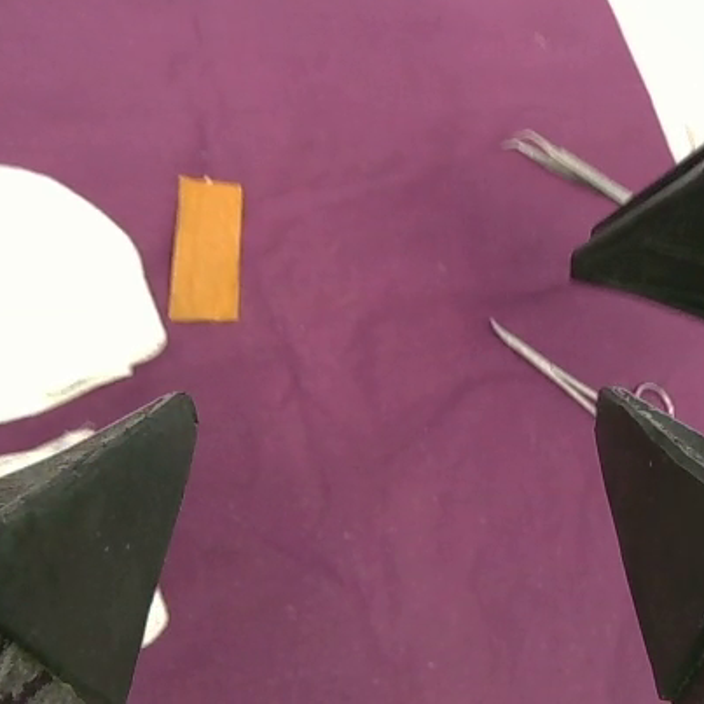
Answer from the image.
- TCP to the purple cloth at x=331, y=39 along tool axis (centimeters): 22.9
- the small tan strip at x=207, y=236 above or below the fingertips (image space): above
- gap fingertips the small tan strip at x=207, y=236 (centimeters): 14.4
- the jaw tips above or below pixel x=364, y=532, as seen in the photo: above
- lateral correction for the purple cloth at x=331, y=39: left
